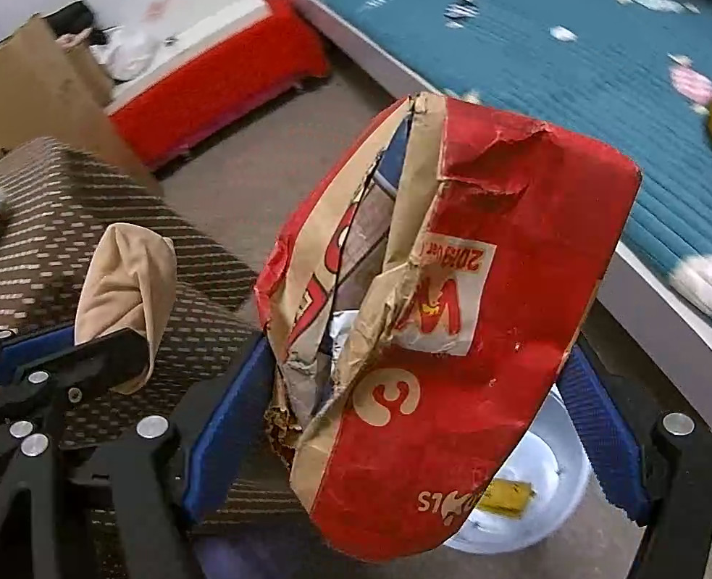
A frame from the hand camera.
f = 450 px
Estimate the camera's range to the surface at (710,57).
46.2 centimetres
What's nearer the camera in this picture, the surface at (619,570) or the surface at (265,113)?
The surface at (619,570)
How much farther from the viewer is the surface at (119,5) than the surface at (193,417)?
119.6 centimetres
What depth would a depth sensor at the camera report for the surface at (400,569)?
67.5 centimetres
What is the Euclidean distance between the surface at (193,417) and the surface at (710,57)?
78.7 centimetres
